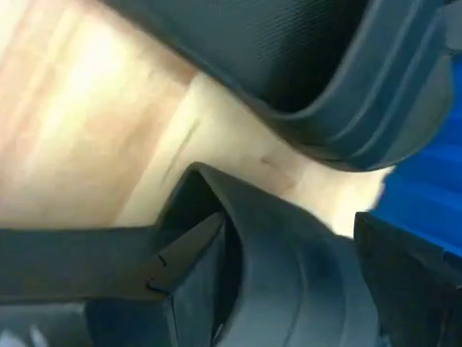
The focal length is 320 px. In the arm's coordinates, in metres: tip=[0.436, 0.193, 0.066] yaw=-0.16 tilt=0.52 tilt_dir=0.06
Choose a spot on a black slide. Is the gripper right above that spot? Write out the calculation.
Black slide: pixel (363, 91)
Going straight down, the gripper lands at: (226, 177)
Error right in the image ≈ 0.034 m
Error up in the image ≈ 0.045 m
Image right, in the arm's axes = (cos(yaw), sin(yaw)) = (cos(-0.16), sin(-0.16)) = (0.987, -0.159)
Image up, in the arm's axes = (-sin(yaw), cos(yaw)) = (0.159, 0.987)
Move = error right × image right + error up × image up = 0.034 × (0.987, -0.159) + 0.045 × (0.159, 0.987) = (0.041, 0.039) m
New position = tip + move = (0.436, 0.193) + (0.041, 0.039) = (0.477, 0.232) m
Distance to move = √(0.041² + 0.039²) = 0.057 m
Lined up (within 0.02 m)? 0.057 ≥ 0.02, so no
